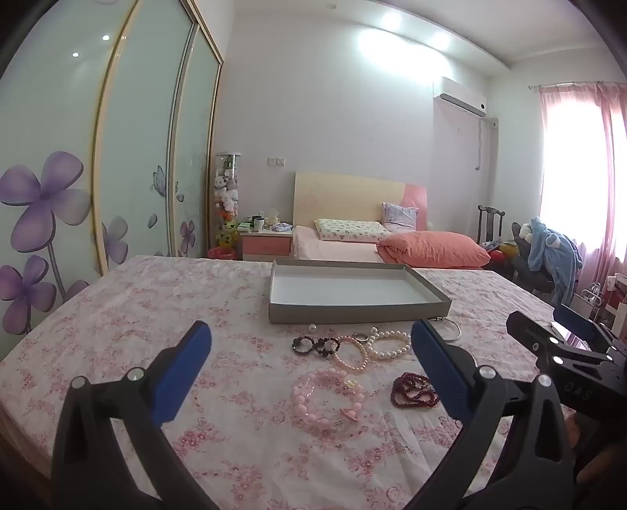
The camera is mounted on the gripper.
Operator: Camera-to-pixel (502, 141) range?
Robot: Its depth is about 218 cm.
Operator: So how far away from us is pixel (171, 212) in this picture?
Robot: Approximately 143 cm.
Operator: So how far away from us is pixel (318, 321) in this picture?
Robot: Around 36 cm.
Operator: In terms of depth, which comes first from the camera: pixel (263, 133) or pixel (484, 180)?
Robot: Closer: pixel (263, 133)
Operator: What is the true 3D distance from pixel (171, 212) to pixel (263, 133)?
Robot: It's about 125 cm.
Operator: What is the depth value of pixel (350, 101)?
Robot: Maybe 213 cm.
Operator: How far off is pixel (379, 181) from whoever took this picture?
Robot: 237 cm, roughly.
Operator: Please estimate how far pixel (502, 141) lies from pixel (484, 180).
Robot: roughly 64 cm
